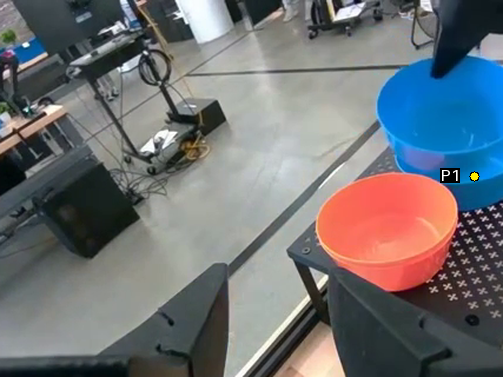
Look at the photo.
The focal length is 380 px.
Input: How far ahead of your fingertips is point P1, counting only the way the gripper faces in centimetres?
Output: 23.6 centimetres.
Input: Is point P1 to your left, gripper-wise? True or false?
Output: False.
